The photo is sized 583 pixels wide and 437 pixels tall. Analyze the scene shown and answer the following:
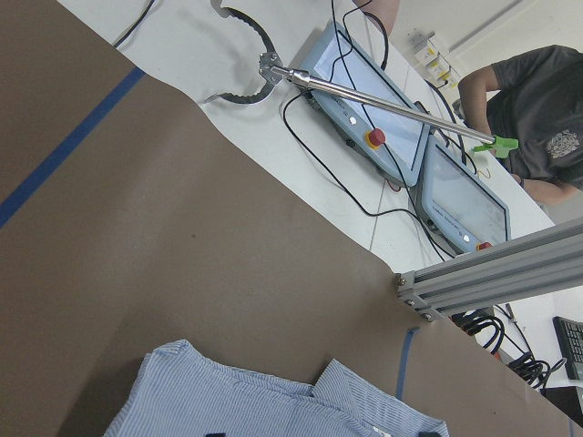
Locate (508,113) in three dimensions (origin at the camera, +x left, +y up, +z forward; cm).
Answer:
(-78.7, 39.1, 153.7)

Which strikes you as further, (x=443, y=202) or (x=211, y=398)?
(x=443, y=202)

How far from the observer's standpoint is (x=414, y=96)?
39.10 inches

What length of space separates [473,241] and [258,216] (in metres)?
0.582

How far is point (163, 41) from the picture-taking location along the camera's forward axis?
567 millimetres

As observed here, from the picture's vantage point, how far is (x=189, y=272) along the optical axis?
35.1cm

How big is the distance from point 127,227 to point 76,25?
0.189 m

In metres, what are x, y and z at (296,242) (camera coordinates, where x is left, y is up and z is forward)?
(-0.005, -0.022, 0.439)

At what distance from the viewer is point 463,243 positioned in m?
0.813

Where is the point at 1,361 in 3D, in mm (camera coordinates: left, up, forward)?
(174, -84, 252)

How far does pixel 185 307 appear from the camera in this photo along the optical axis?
0.338 m

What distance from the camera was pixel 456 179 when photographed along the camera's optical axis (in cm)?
90.2

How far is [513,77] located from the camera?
1.507 m

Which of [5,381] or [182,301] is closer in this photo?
[5,381]

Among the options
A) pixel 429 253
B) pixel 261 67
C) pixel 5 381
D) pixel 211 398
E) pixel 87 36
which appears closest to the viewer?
pixel 5 381

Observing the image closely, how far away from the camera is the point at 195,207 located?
37.7 cm

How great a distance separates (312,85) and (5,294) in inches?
20.81

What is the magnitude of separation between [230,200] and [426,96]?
2.617 ft

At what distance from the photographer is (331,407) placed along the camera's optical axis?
1.274 ft

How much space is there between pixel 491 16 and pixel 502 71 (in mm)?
768

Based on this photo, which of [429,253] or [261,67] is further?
[429,253]

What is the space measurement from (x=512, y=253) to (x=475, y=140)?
0.791 metres

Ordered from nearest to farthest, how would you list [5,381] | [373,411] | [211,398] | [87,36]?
[5,381] → [211,398] → [87,36] → [373,411]
